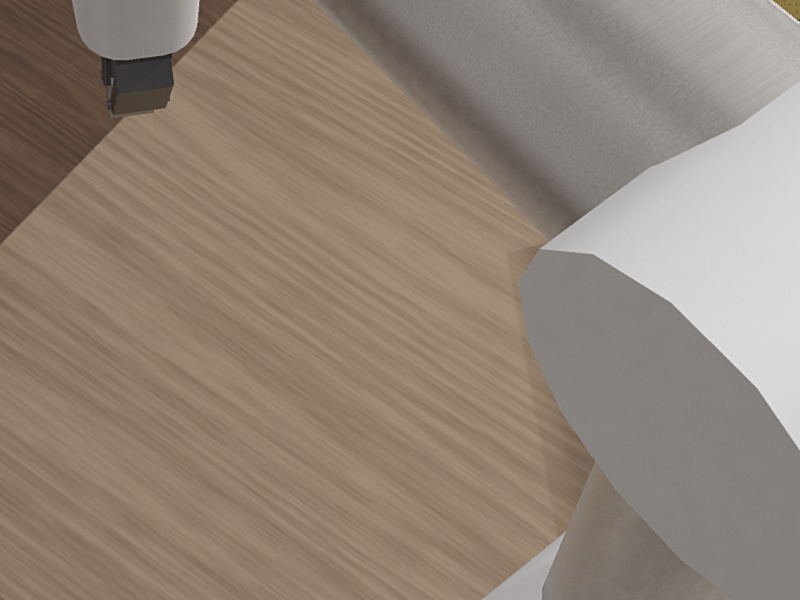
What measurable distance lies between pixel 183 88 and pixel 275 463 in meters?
0.262

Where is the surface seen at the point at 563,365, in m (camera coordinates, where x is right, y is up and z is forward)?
(0.036, -0.015, 0.359)

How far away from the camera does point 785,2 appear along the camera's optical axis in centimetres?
101.0

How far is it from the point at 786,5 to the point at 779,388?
0.772 m

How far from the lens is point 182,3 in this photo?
0.637 meters

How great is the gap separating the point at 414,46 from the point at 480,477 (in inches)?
20.74

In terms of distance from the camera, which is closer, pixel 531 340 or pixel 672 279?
pixel 672 279

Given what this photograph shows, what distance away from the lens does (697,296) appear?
295 millimetres

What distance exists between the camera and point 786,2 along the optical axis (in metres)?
1.010

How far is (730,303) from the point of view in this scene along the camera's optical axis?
0.294m

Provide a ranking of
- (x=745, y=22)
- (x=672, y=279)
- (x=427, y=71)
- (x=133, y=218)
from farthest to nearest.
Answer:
(x=133, y=218) → (x=427, y=71) → (x=745, y=22) → (x=672, y=279)

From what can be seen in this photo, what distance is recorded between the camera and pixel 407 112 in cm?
100.2

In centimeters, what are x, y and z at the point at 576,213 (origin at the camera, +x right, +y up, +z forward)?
(3.9, 1.9, 35.8)

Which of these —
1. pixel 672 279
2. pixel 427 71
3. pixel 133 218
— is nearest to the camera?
pixel 672 279

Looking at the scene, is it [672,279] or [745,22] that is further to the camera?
[745,22]

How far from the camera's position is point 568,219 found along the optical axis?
1.187 feet

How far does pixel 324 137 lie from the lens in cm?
99.4

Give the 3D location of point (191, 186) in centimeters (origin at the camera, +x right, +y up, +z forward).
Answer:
(-12.7, 6.9, 98.0)

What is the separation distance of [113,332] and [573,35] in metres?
0.619

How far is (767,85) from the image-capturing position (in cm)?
33.6

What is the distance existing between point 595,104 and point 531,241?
2.003 feet

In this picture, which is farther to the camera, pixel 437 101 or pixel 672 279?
pixel 437 101

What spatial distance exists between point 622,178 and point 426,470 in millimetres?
561
